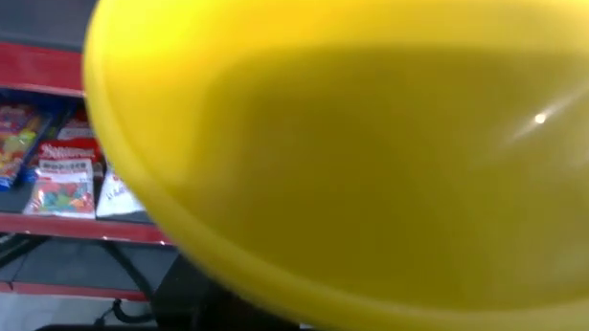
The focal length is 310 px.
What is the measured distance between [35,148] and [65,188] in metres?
0.128

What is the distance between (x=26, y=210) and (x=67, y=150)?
0.445 ft

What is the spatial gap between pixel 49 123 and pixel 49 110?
3.7 centimetres

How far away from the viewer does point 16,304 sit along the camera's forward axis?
967 mm

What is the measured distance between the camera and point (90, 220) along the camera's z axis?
62.1cm

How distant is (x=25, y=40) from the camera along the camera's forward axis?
0.284 meters

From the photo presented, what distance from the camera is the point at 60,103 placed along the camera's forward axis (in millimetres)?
724

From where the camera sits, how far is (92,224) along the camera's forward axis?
625mm

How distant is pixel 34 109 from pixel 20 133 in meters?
0.067

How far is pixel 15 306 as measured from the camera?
966 mm

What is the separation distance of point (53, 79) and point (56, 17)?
0.066 m

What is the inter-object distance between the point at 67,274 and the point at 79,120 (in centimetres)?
51.5

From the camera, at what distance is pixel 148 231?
635 millimetres

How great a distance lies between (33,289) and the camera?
3.059ft

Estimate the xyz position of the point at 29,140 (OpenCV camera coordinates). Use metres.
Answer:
(-0.560, -0.054, 0.661)

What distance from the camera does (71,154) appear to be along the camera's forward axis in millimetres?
638

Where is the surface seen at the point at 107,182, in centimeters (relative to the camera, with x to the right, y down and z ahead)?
(-37.8, 3.4, 63.4)

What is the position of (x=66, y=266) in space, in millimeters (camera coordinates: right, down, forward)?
(-690, 306, 946)
